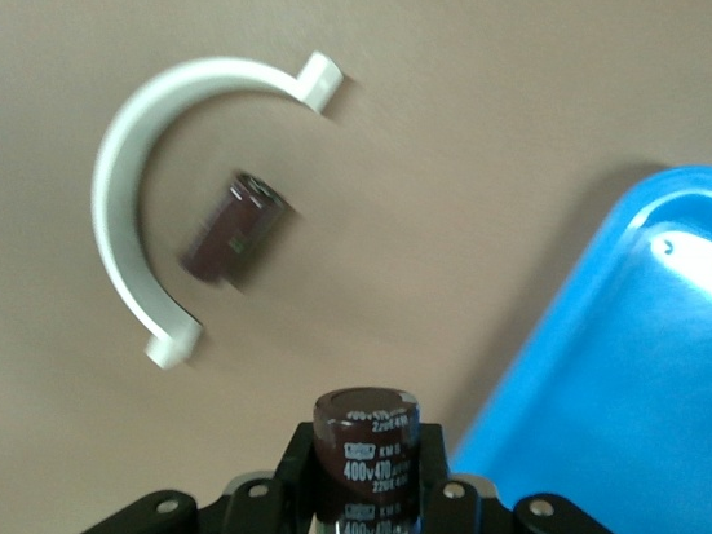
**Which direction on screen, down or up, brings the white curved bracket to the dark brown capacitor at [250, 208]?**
down

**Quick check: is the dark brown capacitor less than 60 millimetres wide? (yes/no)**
yes

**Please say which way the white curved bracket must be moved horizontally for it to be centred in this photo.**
right

